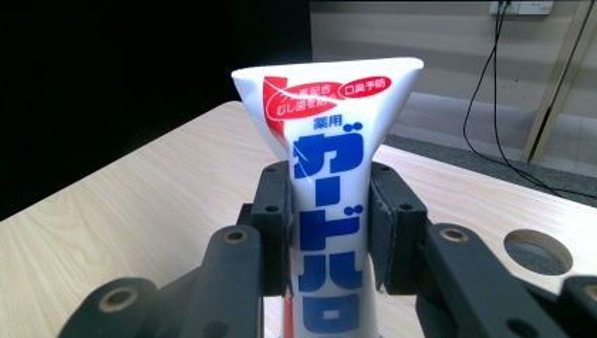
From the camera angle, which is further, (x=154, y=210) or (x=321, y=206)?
(x=154, y=210)

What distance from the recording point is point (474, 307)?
49 millimetres

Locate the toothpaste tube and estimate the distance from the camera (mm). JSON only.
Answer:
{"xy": [331, 175], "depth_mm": 88}

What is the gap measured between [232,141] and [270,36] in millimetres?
849

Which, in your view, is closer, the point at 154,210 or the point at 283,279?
the point at 283,279

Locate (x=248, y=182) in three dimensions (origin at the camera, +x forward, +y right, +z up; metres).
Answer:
(0.417, -0.068, -0.018)

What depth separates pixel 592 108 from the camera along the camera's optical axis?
3.533 ft

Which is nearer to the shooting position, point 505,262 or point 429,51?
point 505,262

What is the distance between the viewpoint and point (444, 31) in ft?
3.949

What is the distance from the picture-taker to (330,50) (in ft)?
5.126

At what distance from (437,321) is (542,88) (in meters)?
1.407

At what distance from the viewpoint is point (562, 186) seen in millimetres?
1197

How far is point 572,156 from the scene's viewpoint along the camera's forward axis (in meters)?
1.214

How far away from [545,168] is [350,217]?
1570 mm

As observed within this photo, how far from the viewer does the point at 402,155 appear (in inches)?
16.19

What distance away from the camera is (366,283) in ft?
0.305

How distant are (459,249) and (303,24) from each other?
1434 millimetres

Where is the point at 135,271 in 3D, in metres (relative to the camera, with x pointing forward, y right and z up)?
(0.322, -0.171, -0.108)
